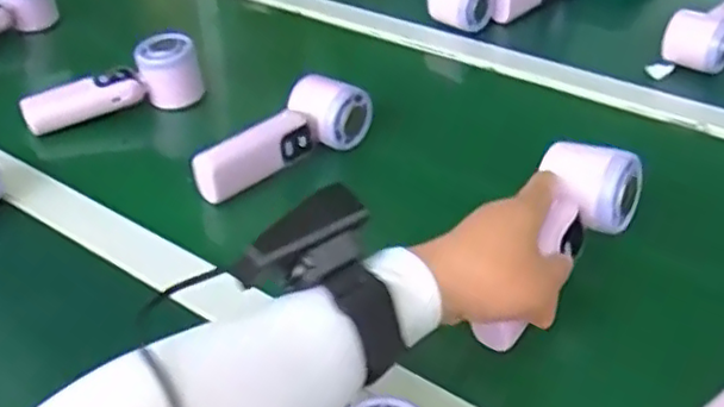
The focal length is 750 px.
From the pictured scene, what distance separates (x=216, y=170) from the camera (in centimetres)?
58.9

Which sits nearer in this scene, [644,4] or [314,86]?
[314,86]

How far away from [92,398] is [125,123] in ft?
1.556

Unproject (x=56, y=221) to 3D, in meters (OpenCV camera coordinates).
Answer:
(-0.264, 0.016, 0.645)

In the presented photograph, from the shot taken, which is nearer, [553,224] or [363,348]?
[363,348]

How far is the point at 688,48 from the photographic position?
76.2cm

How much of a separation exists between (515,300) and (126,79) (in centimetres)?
46.8

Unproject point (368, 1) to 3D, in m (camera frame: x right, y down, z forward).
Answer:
(0.010, -0.293, 1.086)

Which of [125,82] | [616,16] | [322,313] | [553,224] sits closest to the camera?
[322,313]

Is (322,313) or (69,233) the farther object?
(69,233)

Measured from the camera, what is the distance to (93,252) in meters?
0.695

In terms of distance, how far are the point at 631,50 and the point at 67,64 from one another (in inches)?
30.36

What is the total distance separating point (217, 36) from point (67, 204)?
19.18 inches

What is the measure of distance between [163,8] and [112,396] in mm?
1005

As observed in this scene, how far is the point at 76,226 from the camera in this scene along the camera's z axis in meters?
0.666

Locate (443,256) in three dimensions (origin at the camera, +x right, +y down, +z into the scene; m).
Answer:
(0.044, 0.028, 0.400)

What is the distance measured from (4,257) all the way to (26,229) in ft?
0.097

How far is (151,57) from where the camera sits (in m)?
0.711

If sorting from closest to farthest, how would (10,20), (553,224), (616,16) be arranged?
(553,224), (10,20), (616,16)

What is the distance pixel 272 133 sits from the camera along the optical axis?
609mm

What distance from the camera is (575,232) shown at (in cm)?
48.8

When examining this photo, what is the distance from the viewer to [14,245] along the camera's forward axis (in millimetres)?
623

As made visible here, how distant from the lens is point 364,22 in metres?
0.889
